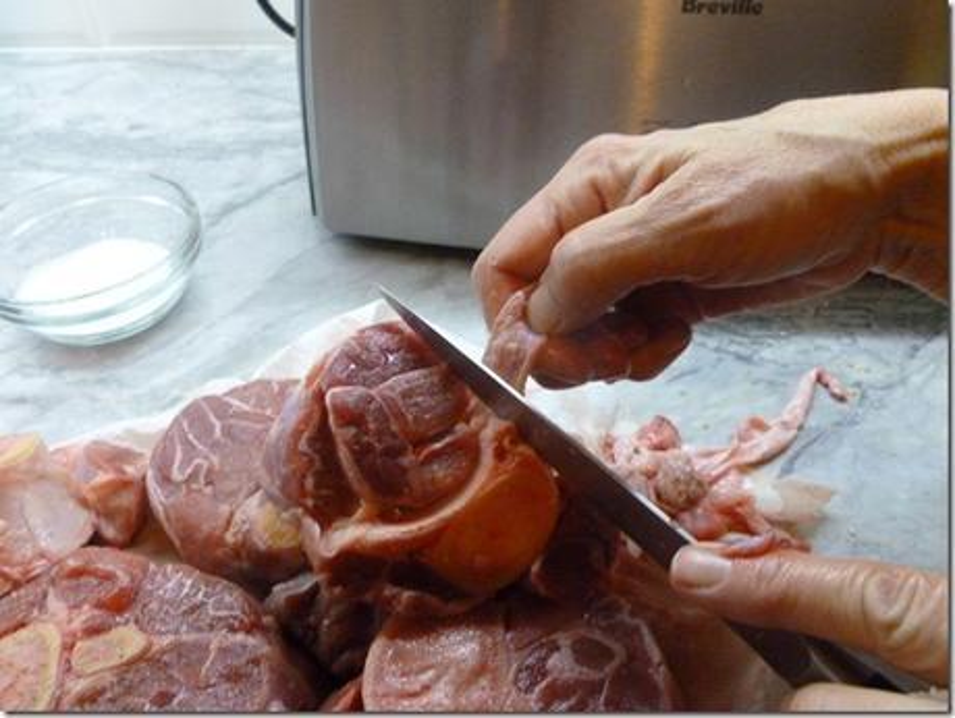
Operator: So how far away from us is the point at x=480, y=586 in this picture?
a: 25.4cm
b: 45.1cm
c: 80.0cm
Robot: b: 45.1cm
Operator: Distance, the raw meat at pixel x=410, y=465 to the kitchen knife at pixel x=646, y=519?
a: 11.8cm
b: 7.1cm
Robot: b: 7.1cm
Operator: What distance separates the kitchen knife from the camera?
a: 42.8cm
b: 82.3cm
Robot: a: 42.8cm
